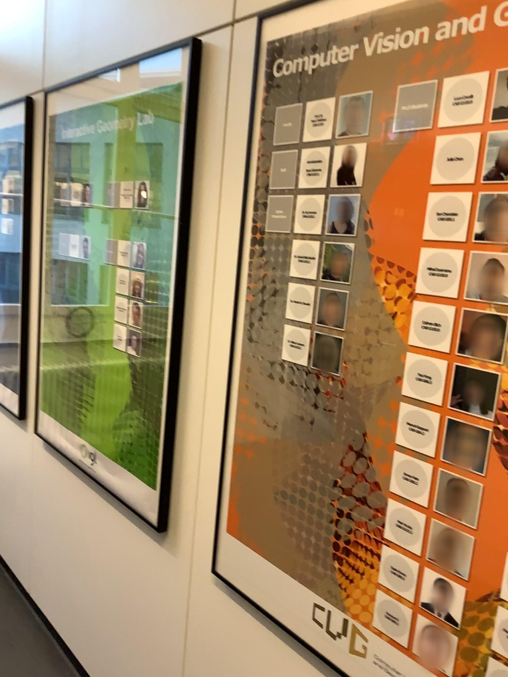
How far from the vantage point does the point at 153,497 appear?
5.35 ft

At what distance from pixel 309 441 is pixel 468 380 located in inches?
14.7

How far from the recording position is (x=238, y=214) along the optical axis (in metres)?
1.33

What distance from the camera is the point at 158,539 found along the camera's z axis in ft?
5.41

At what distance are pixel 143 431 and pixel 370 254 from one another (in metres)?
0.94

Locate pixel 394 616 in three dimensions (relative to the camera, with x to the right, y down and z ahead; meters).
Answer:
(0.25, 0.51, 1.00)

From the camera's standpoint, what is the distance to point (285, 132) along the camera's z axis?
1159mm

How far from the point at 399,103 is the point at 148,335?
96 centimetres

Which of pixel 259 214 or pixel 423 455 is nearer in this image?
pixel 423 455

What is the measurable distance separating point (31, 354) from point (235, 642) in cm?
140

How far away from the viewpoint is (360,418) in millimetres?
1044

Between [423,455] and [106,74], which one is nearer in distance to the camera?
[423,455]

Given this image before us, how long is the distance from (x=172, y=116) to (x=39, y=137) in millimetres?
955

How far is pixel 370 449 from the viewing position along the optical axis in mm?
1025

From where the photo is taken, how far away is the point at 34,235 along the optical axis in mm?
2188

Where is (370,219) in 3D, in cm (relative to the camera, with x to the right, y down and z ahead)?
(21, -20, 100)

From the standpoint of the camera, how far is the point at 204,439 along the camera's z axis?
1462 mm

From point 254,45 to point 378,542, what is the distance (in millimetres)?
1075

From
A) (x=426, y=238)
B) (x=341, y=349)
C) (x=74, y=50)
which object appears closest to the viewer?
(x=426, y=238)

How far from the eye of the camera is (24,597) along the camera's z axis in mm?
2533

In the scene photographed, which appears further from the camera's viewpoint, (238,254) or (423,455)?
(238,254)

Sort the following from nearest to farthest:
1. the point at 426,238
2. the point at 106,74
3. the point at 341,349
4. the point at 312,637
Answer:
the point at 426,238
the point at 341,349
the point at 312,637
the point at 106,74

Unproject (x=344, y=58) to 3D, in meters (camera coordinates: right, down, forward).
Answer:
(0.17, -0.50, 1.03)
